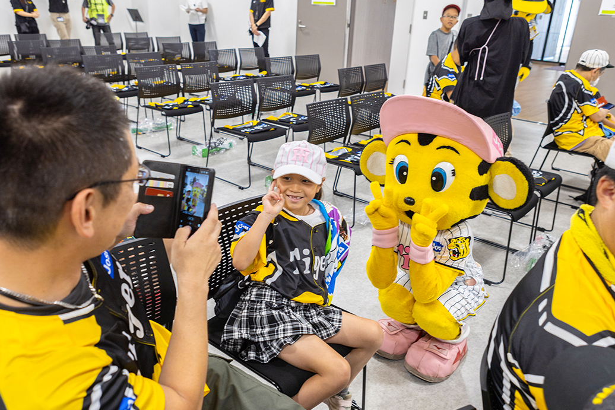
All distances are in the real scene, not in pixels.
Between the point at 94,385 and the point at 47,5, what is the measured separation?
12718mm

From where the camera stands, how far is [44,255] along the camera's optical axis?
74cm

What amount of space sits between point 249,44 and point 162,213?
10673 mm

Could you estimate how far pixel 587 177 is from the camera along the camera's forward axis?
490 cm

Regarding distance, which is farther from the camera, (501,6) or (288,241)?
(501,6)

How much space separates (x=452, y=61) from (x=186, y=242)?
12.5ft

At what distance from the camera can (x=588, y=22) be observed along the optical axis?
21.0 ft

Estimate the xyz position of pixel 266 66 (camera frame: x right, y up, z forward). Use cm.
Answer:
(-59, 202, 662)

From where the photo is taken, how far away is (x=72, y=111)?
0.69m

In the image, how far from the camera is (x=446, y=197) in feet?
6.13

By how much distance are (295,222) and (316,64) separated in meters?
6.30

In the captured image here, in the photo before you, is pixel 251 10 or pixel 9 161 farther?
pixel 251 10

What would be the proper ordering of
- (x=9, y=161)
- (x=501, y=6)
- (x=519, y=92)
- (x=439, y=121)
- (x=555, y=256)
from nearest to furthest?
(x=9, y=161) < (x=555, y=256) < (x=439, y=121) < (x=501, y=6) < (x=519, y=92)

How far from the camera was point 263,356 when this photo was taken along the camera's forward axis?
5.05 feet

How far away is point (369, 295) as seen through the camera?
9.16 ft

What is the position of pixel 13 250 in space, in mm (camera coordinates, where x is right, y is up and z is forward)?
(-464, -71, 720)

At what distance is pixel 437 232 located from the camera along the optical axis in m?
1.96

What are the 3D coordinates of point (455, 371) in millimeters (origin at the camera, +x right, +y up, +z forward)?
(720, -814, 2204)

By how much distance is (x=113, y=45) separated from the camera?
25.0 ft

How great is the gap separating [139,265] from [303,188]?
63 cm

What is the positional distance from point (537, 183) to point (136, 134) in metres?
4.55

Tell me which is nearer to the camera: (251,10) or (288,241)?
(288,241)

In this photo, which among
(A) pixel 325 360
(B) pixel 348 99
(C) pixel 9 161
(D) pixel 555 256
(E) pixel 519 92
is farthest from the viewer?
(E) pixel 519 92
